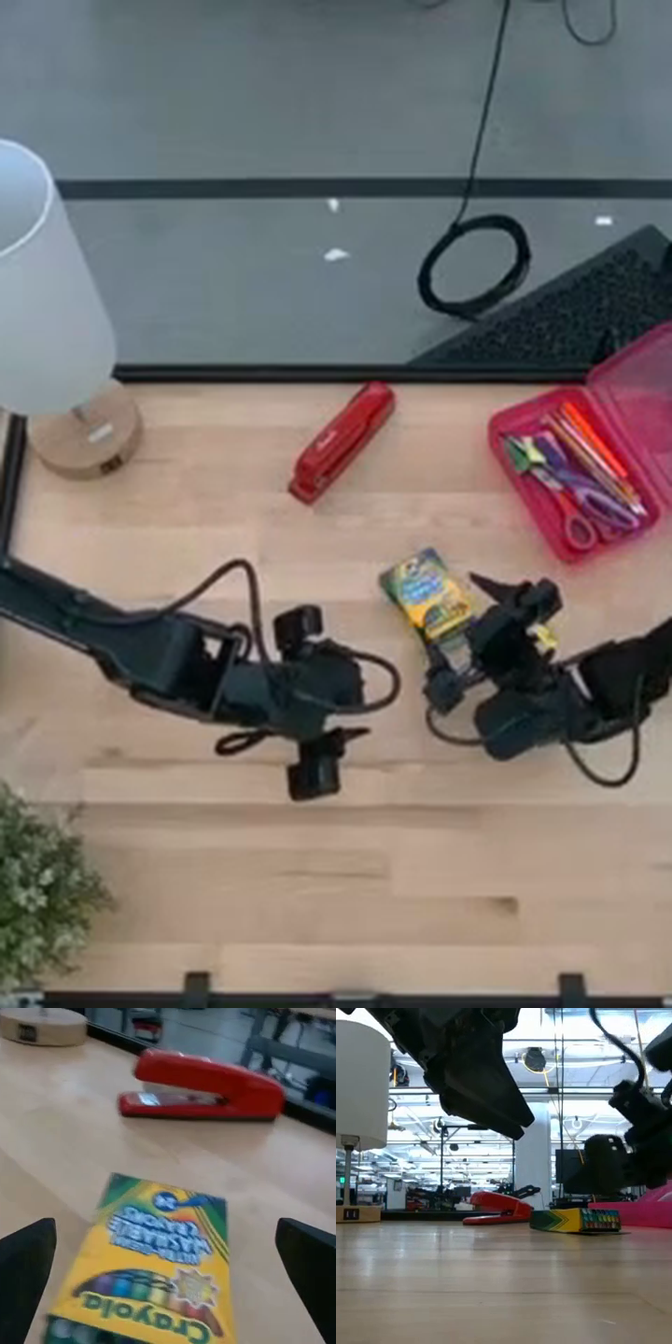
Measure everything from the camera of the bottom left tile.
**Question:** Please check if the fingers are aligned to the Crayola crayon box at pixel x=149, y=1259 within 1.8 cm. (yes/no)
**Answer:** no

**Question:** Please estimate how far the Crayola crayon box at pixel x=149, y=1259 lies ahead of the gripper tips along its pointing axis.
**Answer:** The Crayola crayon box at pixel x=149, y=1259 is 0.023 m ahead.

